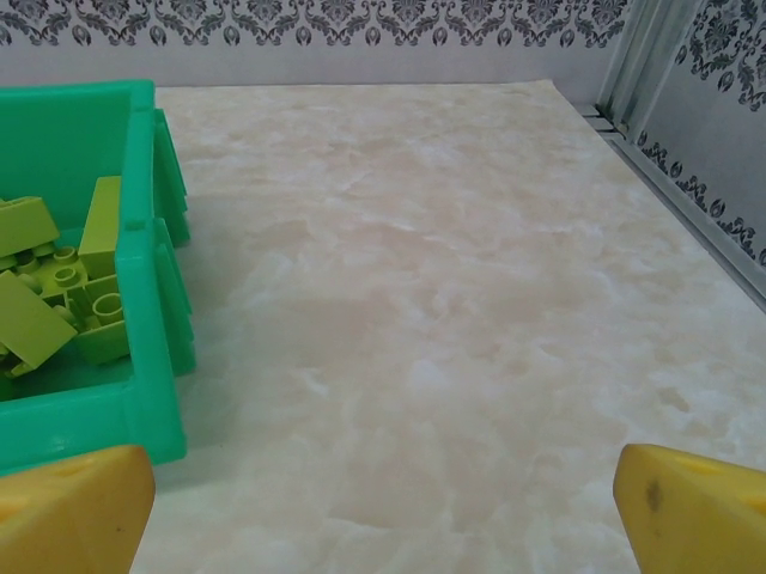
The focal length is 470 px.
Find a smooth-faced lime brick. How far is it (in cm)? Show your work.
Position in the image: (28, 227)
Endpoints: (20, 199), (30, 248)
Size in pixels = sqrt((30 - 20)^2 + (248 - 199)^2) = 50 px
Physical size: about 2.1 cm
Distance = focal length * physical size / size in pixels = 470 * 2.1 / 50 = 19.7 cm
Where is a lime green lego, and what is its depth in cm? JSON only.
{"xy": [102, 226], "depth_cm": 21.9}
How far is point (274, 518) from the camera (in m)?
0.166
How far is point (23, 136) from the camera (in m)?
0.221
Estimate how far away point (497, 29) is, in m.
0.419
